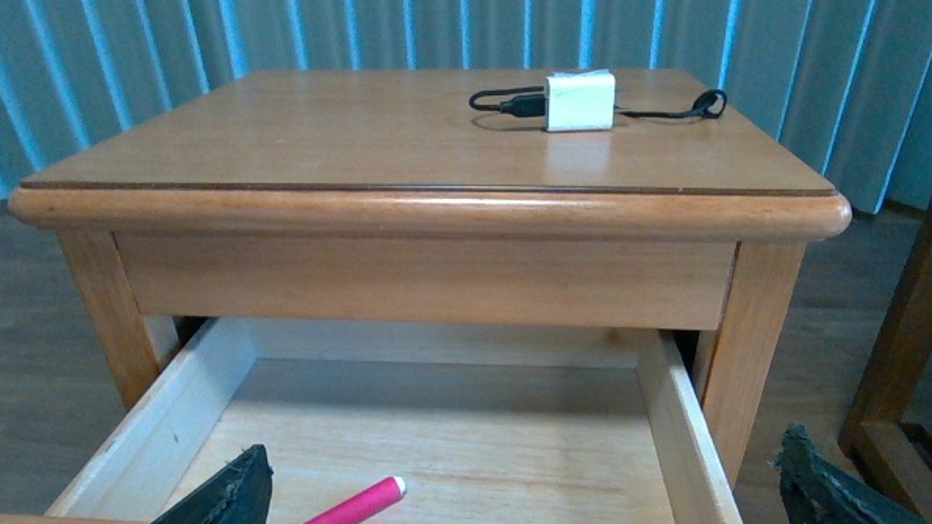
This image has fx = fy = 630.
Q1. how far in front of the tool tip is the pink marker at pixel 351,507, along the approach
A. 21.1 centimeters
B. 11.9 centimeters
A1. A

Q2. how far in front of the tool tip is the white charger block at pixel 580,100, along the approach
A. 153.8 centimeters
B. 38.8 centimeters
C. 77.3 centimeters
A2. B

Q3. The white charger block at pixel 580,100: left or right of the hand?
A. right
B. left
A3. A

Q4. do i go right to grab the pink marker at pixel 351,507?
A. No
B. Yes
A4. A

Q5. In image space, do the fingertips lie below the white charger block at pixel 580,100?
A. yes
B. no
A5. A

